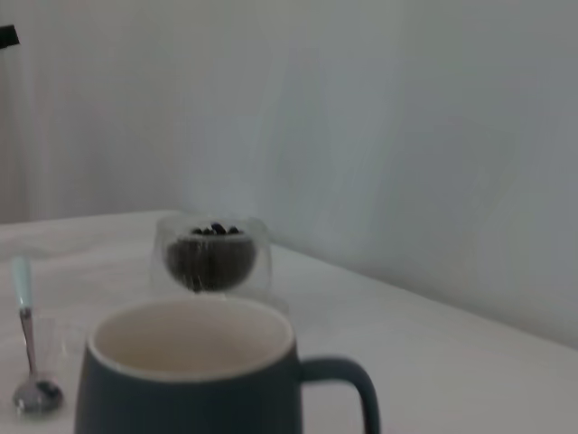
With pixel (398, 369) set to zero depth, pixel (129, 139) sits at 0.52 metres.
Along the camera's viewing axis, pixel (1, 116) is 1.23 metres out.
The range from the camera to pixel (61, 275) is 0.56 metres.
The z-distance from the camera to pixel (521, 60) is 0.44 metres.
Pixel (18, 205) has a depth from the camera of 1.27 metres.
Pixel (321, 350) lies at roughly 0.41 metres from the camera.
